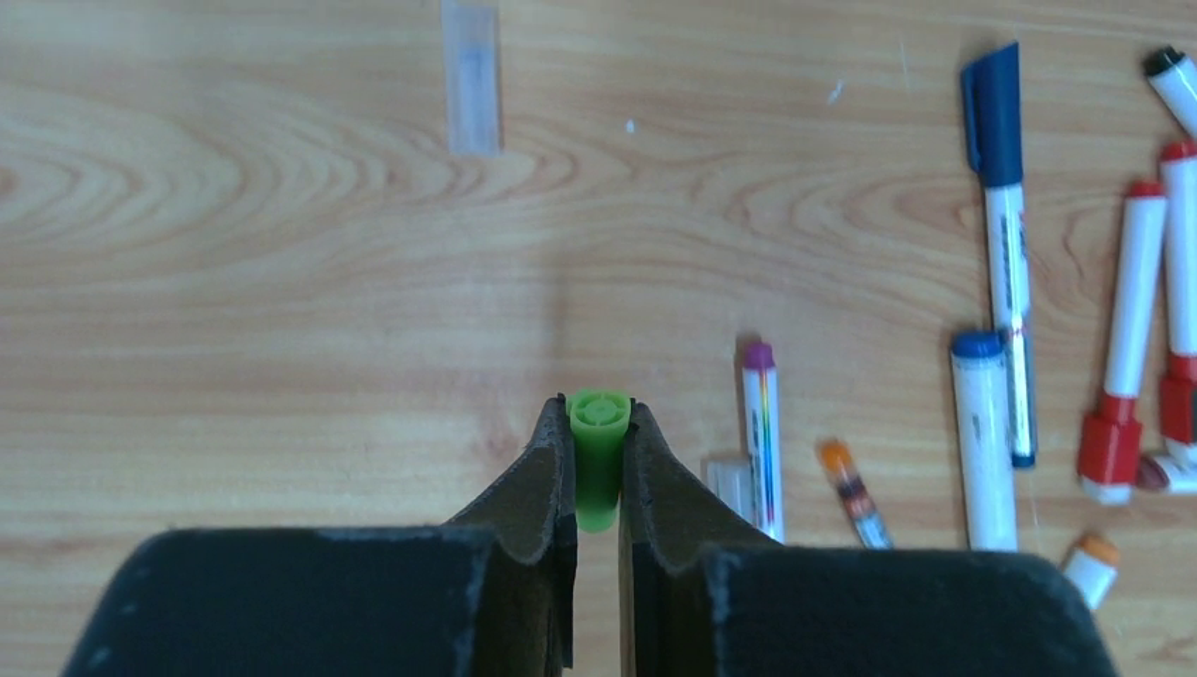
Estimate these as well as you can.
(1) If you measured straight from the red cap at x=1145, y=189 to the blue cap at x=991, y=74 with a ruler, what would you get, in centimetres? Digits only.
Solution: 6.8
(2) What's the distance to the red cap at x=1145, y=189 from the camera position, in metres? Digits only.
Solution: 0.194
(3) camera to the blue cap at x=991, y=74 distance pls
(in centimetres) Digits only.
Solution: 17.9
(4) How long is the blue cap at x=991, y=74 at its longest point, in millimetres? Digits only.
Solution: 39
